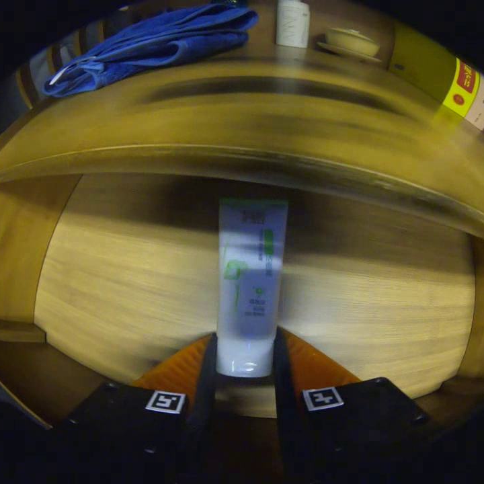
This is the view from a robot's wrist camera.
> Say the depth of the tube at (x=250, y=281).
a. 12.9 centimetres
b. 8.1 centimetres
a. 12.9 centimetres
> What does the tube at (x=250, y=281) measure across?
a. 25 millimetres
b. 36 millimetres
b. 36 millimetres
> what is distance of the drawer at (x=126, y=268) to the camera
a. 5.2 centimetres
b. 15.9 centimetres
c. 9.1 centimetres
b. 15.9 centimetres
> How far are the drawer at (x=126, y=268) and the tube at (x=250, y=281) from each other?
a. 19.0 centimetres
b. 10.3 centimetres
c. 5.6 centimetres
b. 10.3 centimetres
